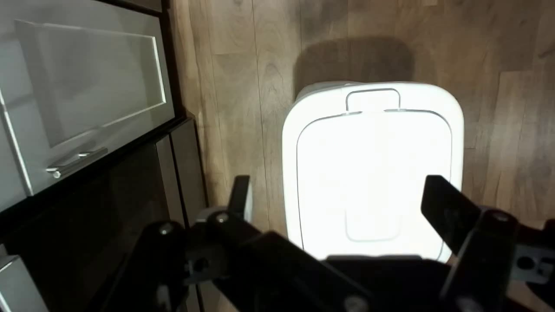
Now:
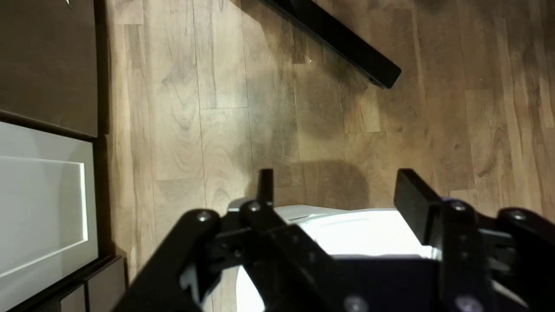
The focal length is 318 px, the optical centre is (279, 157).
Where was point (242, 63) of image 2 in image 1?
out of view
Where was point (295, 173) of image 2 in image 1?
[342, 50]
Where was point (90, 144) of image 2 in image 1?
[157, 18]
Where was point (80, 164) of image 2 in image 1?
[152, 37]
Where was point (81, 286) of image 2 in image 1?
[167, 135]
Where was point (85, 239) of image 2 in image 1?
[164, 101]
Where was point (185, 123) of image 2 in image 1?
out of view
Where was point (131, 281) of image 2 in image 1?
[200, 138]
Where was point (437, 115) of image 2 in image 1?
out of view
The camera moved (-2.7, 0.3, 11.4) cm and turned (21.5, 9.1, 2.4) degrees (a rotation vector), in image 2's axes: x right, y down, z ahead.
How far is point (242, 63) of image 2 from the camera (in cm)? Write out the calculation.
Match in image 1: out of view, so can't triangulate
Estimated depth: about 101.8 cm
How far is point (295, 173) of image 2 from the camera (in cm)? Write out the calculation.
Match in image 1: (342, 50)
Lens distortion: small
With the camera's turn undone = (342, 50) rotated by (-21.5, -9.1, -2.4) degrees = (286, 173)
Parallax in x = 286 - 295 = -9 px, too small to triangulate
Estimated depth: about 101.4 cm
